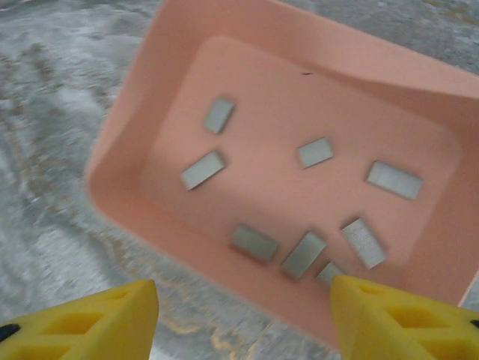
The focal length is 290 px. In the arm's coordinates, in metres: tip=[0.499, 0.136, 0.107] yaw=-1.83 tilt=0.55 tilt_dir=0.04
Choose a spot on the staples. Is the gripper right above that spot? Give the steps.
Staples: pixel (254, 241)
Going straight down, the gripper lands at: (268, 250)
Offset right in the image ≈ -0.008 m
Offset up in the image ≈ 0.005 m
Image right, in the arm's axes = (cos(yaw), sin(yaw)) = (cos(-1.83), sin(-1.83)) = (-0.256, -0.967)
Image up, in the arm's axes = (-sin(yaw), cos(yaw)) = (0.967, -0.256)
Move = offset right × image right + offset up × image up = -0.008 × (-0.256, -0.967) + 0.005 × (0.967, -0.256) = (0.007, 0.006) m
Goal = tip + move = (0.499, 0.136) + (0.007, 0.006) = (0.506, 0.142) m
Length of the move = √(0.007² + 0.006²) = 0.009 m
Lined up (within 0.02 m)? 0.009 < 0.02, so yes
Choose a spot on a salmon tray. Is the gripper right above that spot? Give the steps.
Salmon tray: pixel (128, 150)
Going straight down, the gripper lands at: (268, 250)
Offset right in the image ≈ -0.078 m
Offset up in the image ≈ 0.061 m
Image right, in the arm's axes = (cos(yaw), sin(yaw)) = (cos(-1.83), sin(-1.83)) = (-0.256, -0.967)
Image up, in the arm's axes = (-sin(yaw), cos(yaw)) = (0.967, -0.256)
Move = offset right × image right + offset up × image up = -0.078 × (-0.256, -0.967) + 0.061 × (0.967, -0.256) = (0.079, 0.060) m
Goal = tip + move = (0.499, 0.136) + (0.079, 0.060) = (0.578, 0.196) m
Length of the move = √(0.079² + 0.060²) = 0.099 m
Lined up (within 0.02 m)? 0.099 ≥ 0.02, so no
